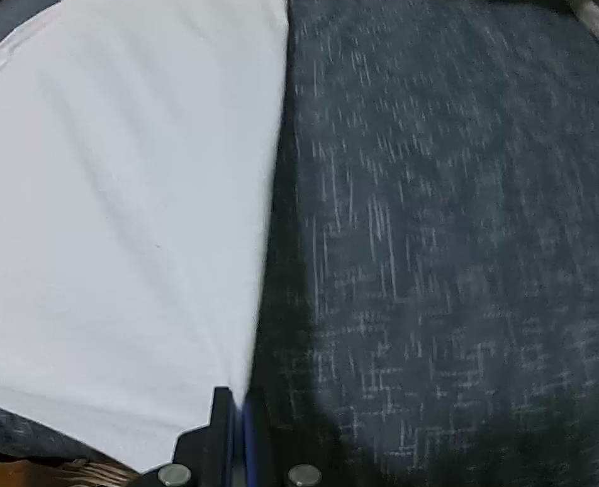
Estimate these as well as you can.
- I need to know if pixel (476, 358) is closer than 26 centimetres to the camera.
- yes
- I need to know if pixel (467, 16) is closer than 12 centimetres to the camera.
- no
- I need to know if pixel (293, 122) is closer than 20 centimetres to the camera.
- no
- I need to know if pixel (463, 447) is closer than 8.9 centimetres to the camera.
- no
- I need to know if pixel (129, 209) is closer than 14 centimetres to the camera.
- no
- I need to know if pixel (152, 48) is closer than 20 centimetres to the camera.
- no
